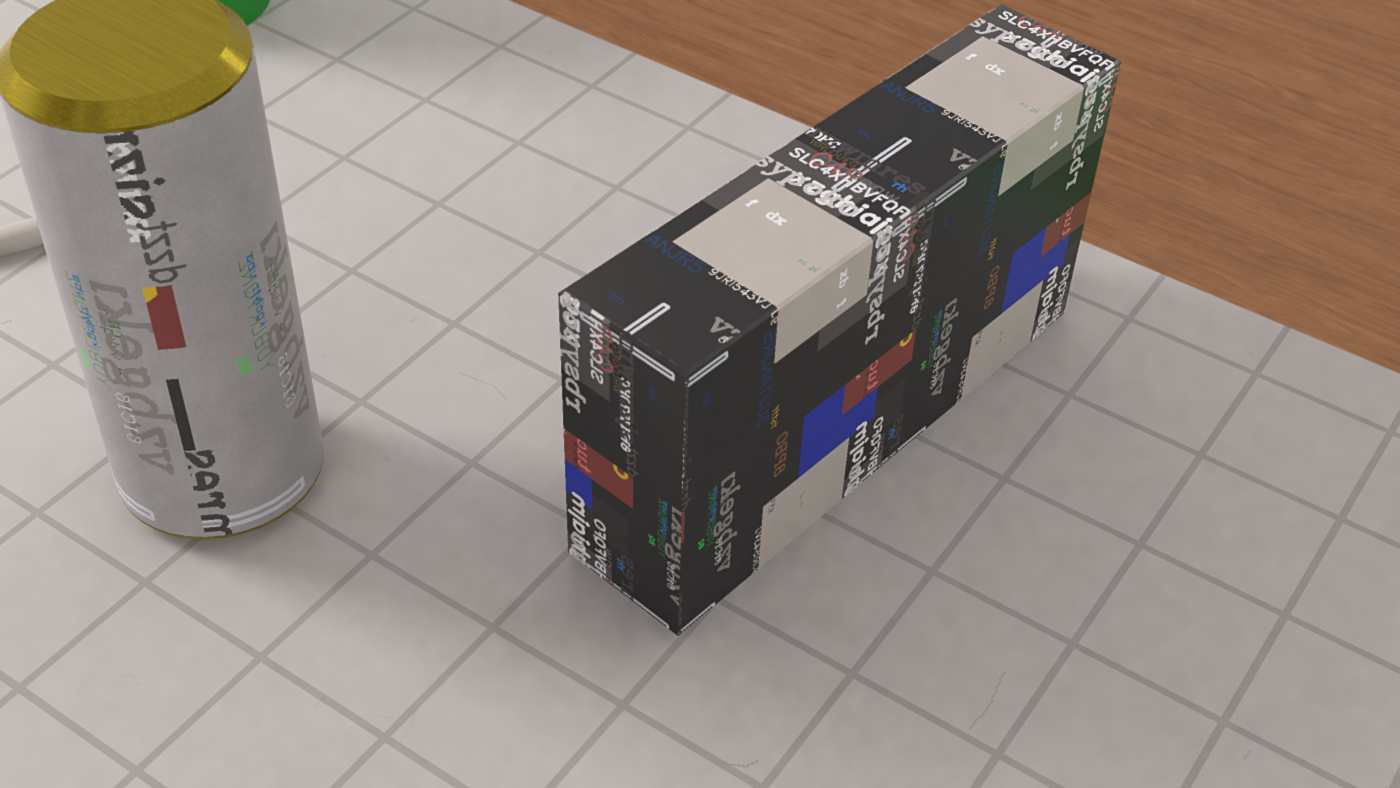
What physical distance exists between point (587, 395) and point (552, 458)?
7.5 cm

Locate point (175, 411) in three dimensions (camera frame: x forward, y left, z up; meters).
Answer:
(0.416, 0.122, -0.004)

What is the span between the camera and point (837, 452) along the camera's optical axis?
17.71 inches

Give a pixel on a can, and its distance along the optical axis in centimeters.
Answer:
(169, 254), 38.4 centimeters

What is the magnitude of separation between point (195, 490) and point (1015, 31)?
240 mm

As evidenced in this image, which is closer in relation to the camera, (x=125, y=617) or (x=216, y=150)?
(x=216, y=150)

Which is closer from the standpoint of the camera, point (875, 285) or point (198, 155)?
point (198, 155)

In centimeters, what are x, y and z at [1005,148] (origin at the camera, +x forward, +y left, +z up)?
(43.4, -7.4, 6.0)

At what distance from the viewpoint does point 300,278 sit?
525 mm

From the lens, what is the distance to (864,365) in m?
0.44

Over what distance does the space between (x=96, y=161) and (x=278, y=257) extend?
56mm

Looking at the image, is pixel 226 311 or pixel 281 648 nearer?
pixel 226 311

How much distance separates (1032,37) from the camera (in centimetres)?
46.6

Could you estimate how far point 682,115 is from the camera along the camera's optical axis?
1.930 feet

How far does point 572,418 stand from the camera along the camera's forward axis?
415 millimetres

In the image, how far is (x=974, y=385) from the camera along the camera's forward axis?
0.50m

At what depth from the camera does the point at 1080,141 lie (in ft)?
1.53

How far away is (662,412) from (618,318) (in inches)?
0.88
